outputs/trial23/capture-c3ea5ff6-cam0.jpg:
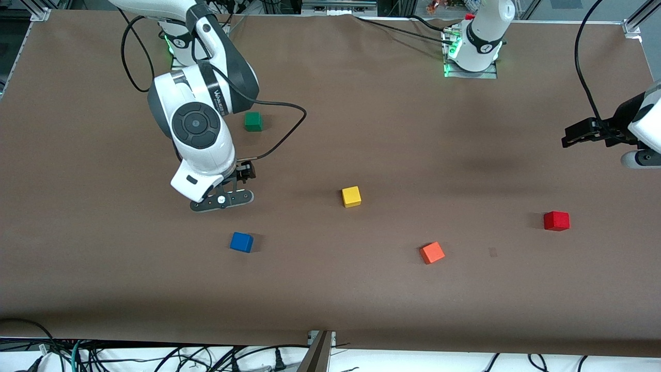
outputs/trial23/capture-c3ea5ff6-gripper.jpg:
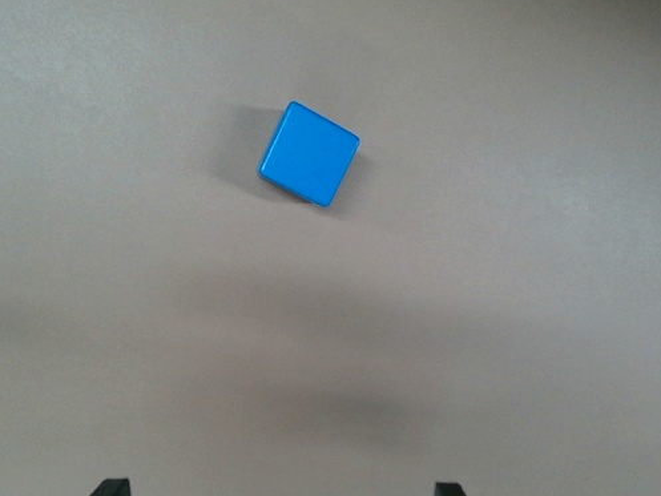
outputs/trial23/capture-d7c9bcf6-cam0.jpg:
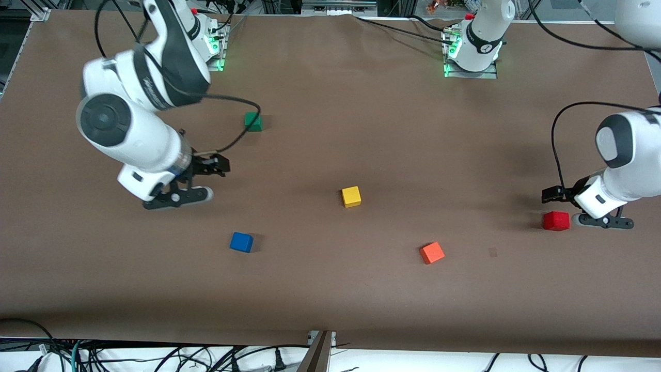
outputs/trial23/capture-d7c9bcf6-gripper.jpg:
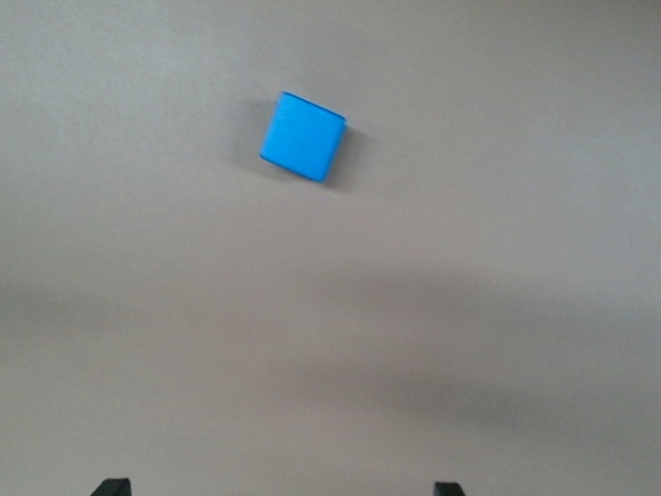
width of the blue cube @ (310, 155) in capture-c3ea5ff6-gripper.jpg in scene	2.0 in
